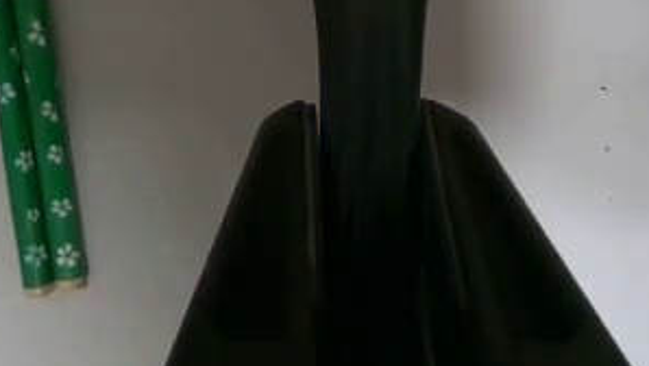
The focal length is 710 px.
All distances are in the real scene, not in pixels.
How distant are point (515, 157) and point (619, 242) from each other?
35 millimetres

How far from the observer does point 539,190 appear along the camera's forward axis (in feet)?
0.553

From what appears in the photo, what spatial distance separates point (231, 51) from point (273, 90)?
13 mm

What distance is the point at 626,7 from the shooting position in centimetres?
15.3

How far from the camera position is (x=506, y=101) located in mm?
160

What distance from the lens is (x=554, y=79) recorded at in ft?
0.520

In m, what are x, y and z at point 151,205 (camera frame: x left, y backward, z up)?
(0.041, -0.168, -0.005)

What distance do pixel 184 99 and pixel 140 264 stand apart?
4.3 centimetres

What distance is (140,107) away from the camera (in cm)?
16.0

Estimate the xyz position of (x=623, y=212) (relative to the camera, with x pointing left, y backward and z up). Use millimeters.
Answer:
(-71, -172, -7)

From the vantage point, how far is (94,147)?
0.536ft

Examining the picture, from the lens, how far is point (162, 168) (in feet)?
0.542

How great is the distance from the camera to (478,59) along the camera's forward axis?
0.156 meters

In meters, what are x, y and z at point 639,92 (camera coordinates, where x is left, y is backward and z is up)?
(-0.071, -0.160, 0.021)

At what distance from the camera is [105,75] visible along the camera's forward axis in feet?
0.517

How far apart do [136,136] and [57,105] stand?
1.8 centimetres
